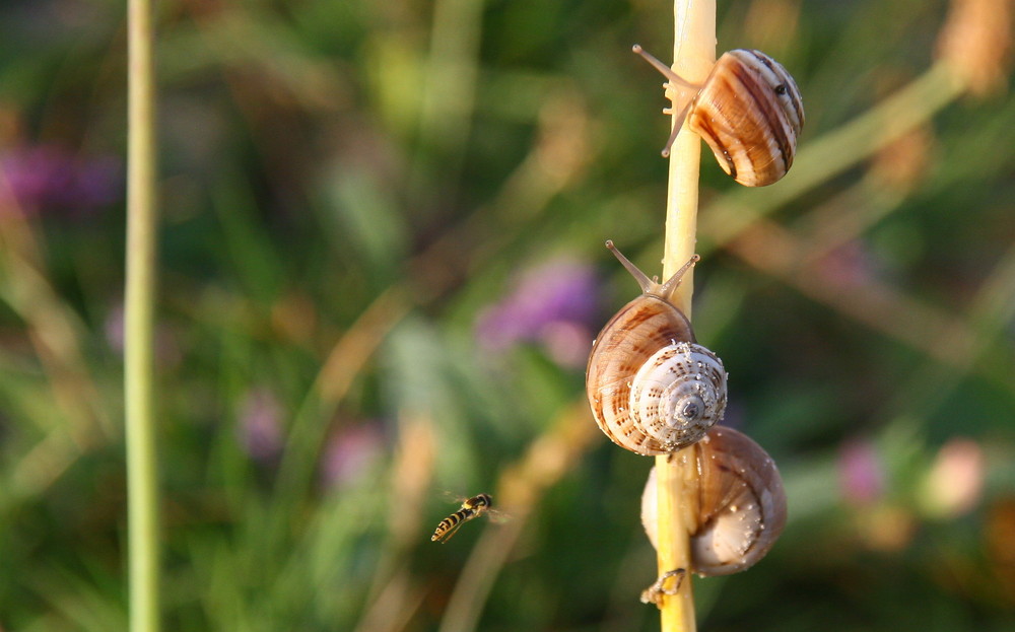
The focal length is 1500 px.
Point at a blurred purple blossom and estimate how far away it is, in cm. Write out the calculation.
Pixel: (546, 311)
Endpoints: (478, 338), (598, 292)
Apparent size = sqrt((598 - 478)^2 + (338 - 292)^2) = 129 px
Physical size ≈ 2.5 cm
Distance from the camera = focal length * physical size / apparent size = 1500 * 2.5 / 129 = 29.1 cm
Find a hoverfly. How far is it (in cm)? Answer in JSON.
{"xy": [462, 516], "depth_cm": 16.6}
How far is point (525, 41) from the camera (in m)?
0.363
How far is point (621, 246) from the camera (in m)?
0.329
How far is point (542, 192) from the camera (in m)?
0.335
